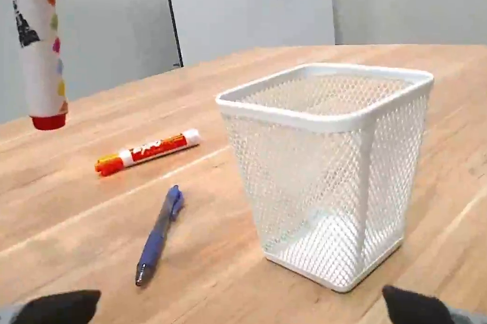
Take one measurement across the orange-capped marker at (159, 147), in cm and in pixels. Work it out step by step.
True size ≈ 12.0 cm
Edges: (95, 169), (199, 134)
Size in the image = sqrt((199 - 95)^2 + (169 - 134)^2) = 110 px
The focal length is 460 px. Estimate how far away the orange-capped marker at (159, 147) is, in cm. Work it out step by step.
Depth = focal length * true size / size in the image = 460 * 12.0 / 110 = 50.2 cm
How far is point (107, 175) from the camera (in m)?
0.481
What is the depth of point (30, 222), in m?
0.403
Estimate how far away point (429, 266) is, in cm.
27.0
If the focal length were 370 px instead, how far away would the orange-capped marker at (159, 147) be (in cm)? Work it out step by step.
Depth = focal length * true size / size in the image = 370 * 12.0 / 110 = 40.4 cm
